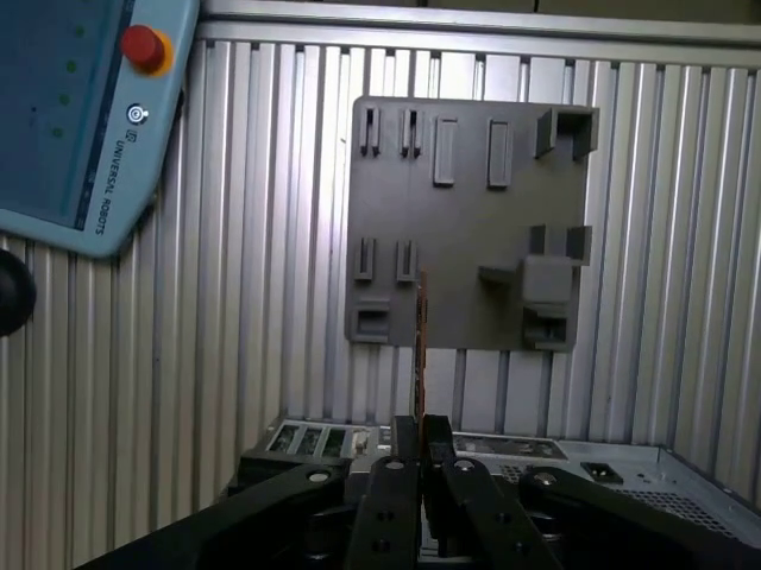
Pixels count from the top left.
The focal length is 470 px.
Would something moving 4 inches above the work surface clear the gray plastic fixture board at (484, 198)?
no
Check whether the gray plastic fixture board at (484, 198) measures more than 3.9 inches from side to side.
yes
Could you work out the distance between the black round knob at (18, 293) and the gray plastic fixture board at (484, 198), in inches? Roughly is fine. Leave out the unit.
17
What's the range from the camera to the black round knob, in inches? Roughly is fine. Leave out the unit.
17
